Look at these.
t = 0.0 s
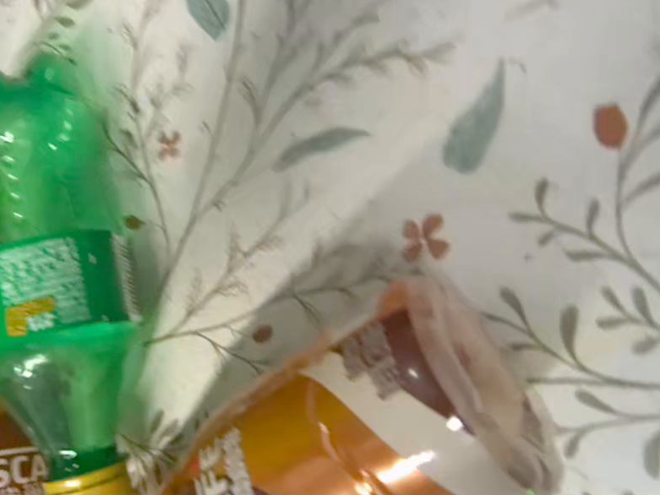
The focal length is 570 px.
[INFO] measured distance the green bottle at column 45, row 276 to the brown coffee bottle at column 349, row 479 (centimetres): 11
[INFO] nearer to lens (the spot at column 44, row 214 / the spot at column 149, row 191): spot at column 44, row 214
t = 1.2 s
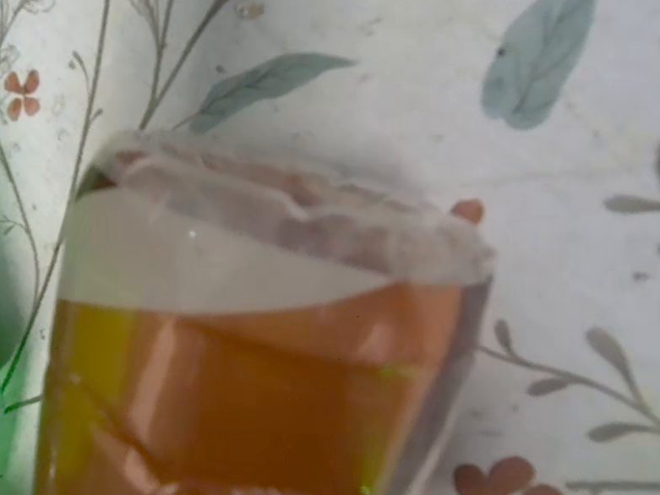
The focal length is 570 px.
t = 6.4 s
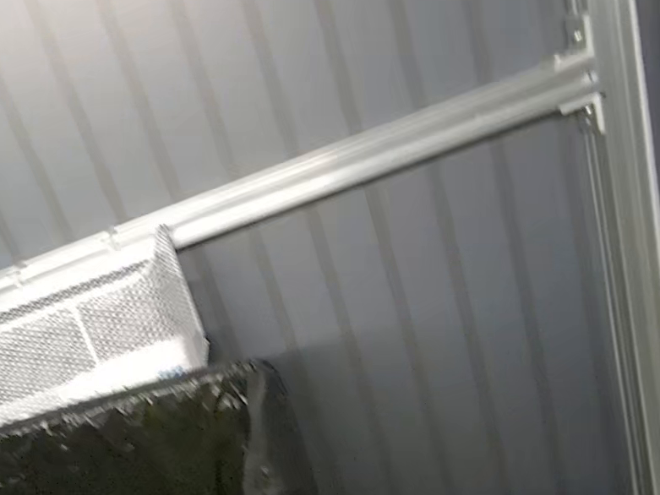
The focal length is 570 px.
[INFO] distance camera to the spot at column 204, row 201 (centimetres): 51
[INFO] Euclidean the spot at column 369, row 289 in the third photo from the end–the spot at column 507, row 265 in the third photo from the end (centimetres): 4
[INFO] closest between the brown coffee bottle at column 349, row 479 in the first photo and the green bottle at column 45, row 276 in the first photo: brown coffee bottle
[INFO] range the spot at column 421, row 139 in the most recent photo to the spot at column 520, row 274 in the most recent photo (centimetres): 16
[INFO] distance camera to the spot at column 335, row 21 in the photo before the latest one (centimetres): 11
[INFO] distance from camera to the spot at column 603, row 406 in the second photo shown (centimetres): 11
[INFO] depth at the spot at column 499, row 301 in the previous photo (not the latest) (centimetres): 11
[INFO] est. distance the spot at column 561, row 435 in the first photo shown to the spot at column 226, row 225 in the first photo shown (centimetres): 12
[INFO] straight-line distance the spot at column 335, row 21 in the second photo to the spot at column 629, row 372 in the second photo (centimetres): 8
